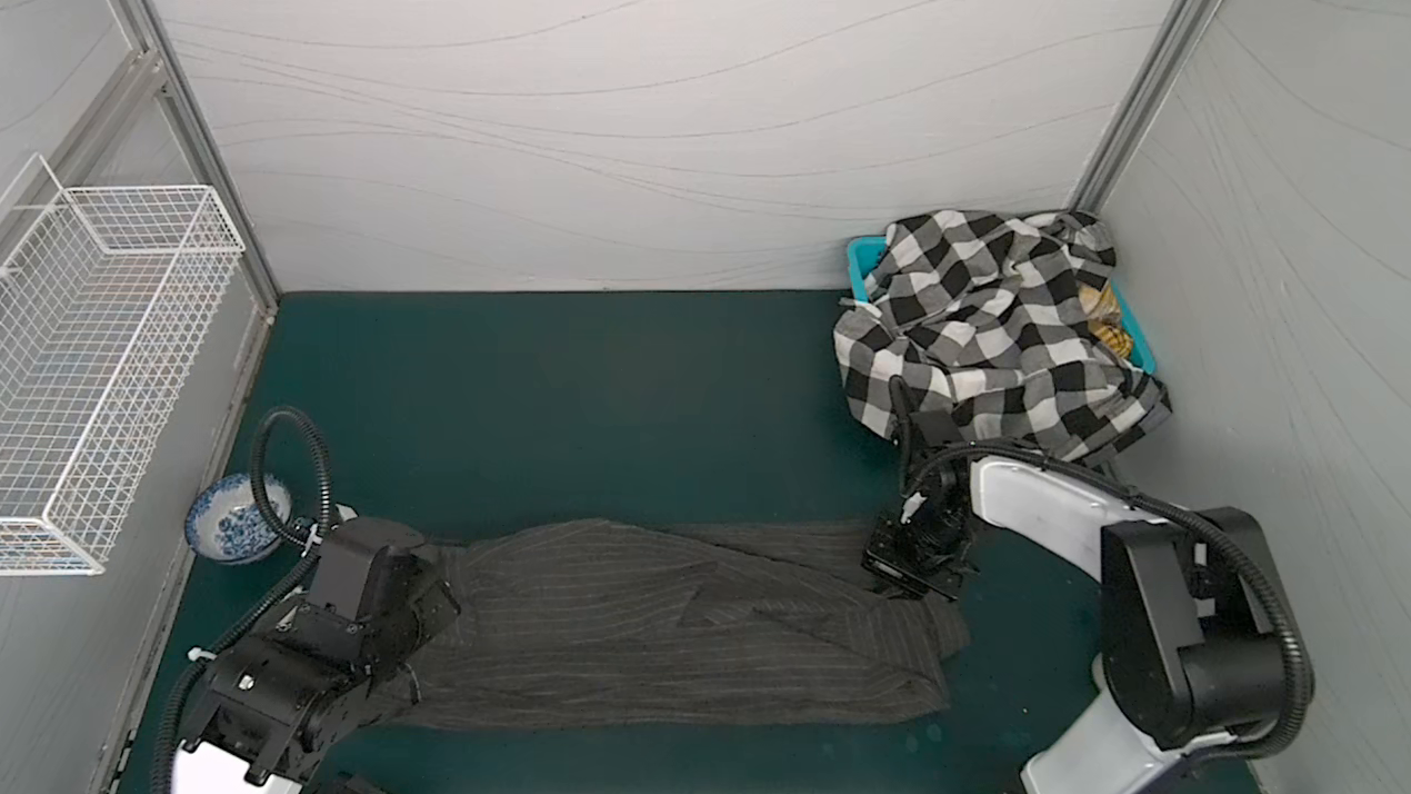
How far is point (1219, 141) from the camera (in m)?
0.924
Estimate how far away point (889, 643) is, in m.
0.887
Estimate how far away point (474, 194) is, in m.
1.137
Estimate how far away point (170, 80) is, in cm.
97.4
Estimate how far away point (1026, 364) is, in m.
1.001
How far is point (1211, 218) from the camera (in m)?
0.936
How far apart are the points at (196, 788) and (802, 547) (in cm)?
66.5
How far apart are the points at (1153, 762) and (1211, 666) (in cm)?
10.4
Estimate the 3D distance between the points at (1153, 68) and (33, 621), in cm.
134.6
